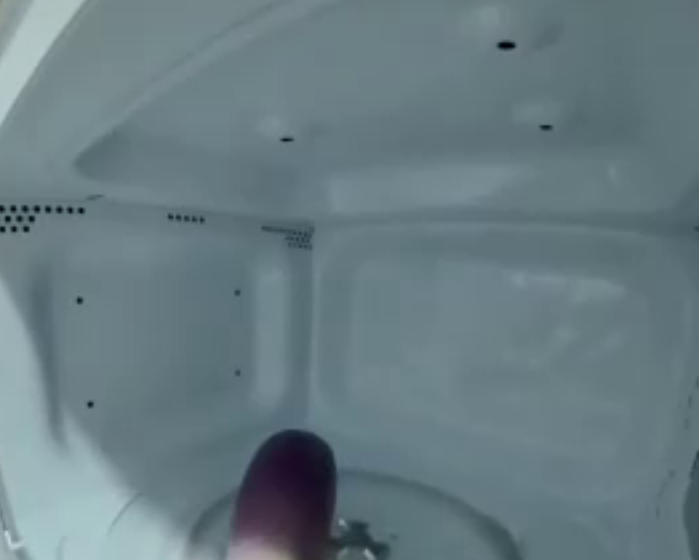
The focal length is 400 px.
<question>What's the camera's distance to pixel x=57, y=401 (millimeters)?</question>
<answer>Roughly 183 millimeters</answer>
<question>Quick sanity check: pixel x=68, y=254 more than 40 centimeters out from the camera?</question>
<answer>Nope</answer>
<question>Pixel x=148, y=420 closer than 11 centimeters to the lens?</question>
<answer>Nope</answer>
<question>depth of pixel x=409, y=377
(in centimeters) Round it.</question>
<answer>Roughly 33 centimeters</answer>
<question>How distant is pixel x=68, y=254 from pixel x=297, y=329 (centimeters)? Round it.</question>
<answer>Roughly 20 centimeters</answer>
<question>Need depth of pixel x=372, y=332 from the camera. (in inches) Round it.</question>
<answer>Roughly 14 inches</answer>
